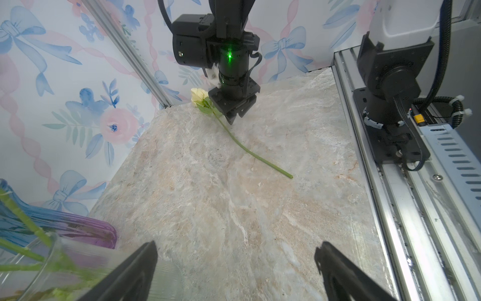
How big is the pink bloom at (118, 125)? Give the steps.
Actual span ≈ 12.9 cm
Opposite edges: (117, 143), (120, 108)
Apparent span = √((120 - 117)² + (143 - 108)²) = 35 px
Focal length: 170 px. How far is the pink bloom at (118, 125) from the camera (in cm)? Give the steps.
Depth = focal length × actual span / apparent span = 170 × 12.9 / 35 = 62.7 cm
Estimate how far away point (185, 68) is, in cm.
69.0
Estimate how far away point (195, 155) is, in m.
0.488
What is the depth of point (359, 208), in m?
0.267
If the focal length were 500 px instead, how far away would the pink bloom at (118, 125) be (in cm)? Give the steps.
Depth = focal length × actual span / apparent span = 500 × 12.9 / 35 = 184.3 cm
